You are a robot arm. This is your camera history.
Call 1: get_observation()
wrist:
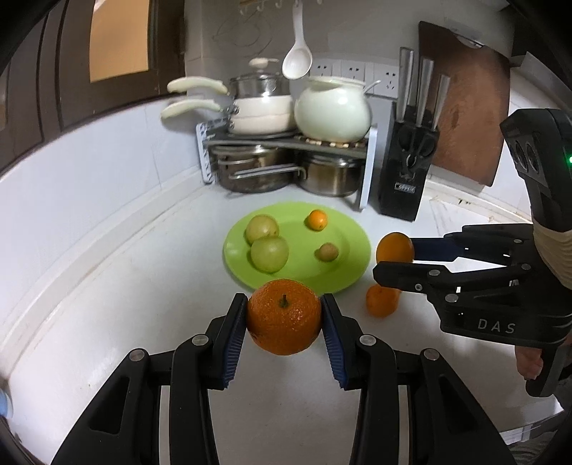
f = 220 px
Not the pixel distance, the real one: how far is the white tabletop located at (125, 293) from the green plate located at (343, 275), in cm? Approximately 31.9 cm.
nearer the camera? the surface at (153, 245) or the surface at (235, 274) The surface at (235, 274).
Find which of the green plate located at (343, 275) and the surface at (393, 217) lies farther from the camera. The surface at (393, 217).
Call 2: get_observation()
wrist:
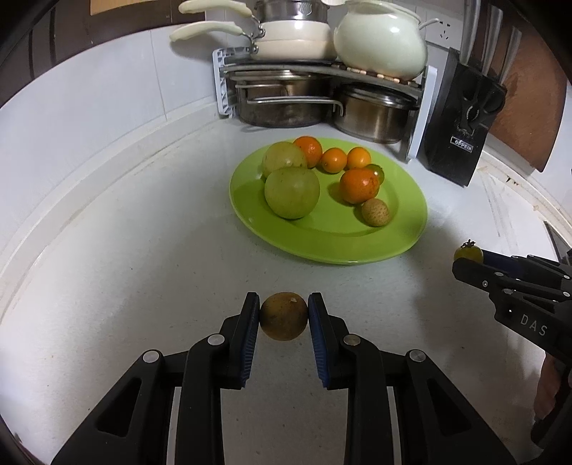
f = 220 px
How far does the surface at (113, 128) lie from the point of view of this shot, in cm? Approximately 24.6 cm.
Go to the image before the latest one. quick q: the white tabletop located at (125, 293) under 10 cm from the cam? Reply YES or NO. NO.
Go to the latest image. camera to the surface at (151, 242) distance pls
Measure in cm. Approximately 19.9 cm.
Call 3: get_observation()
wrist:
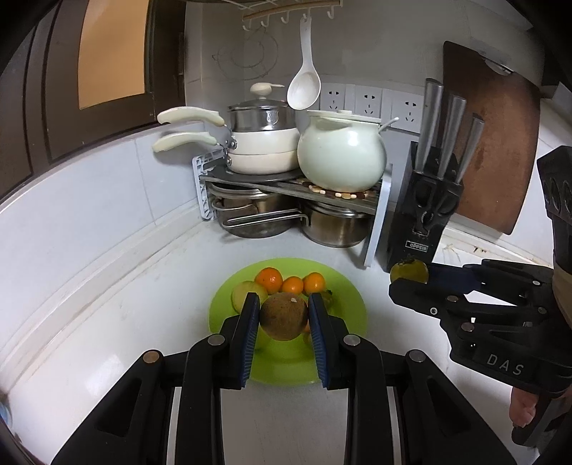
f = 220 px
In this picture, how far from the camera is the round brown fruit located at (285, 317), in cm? Approximately 10.9 cm.
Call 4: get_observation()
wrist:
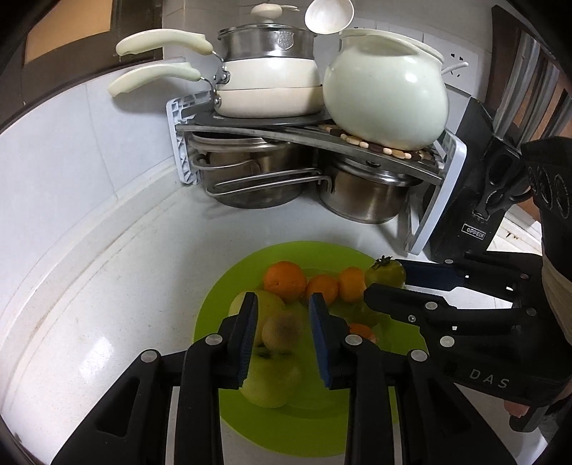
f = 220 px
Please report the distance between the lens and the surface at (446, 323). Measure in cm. Approximately 7.6 cm.
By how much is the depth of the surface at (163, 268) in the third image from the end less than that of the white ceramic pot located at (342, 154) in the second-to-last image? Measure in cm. 11.5 cm.
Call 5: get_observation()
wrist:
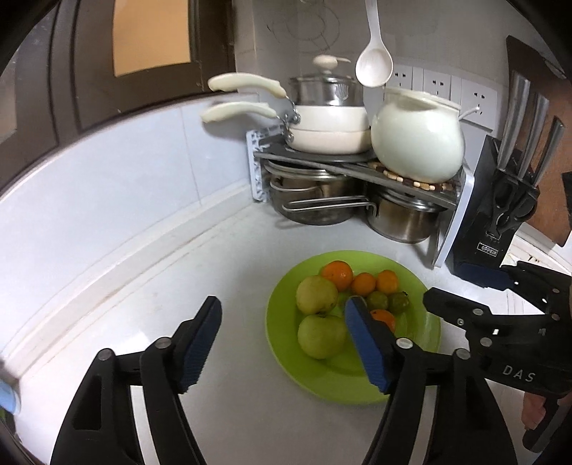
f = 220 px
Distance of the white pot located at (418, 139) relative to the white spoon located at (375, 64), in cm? Approximately 18.1 cm.
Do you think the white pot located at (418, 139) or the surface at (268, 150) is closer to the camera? The white pot located at (418, 139).
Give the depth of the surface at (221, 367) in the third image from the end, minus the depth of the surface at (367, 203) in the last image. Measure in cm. -28.5 cm.
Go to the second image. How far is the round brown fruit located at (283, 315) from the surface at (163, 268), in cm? Approximately 12.9 cm.
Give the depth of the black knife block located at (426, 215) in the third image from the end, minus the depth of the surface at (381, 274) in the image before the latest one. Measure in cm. 16.0 cm.
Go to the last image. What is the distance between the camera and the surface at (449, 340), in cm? Approximately 20.5 cm.
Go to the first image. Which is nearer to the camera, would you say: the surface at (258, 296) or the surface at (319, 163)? The surface at (258, 296).
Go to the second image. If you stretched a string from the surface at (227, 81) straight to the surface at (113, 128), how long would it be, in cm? Approximately 24.3 cm.
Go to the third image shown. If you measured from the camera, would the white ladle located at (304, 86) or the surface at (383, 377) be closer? The surface at (383, 377).
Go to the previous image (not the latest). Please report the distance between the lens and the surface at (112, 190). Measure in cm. Approximately 25.5 cm.
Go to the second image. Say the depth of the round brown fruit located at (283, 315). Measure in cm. Approximately 10.9 cm.
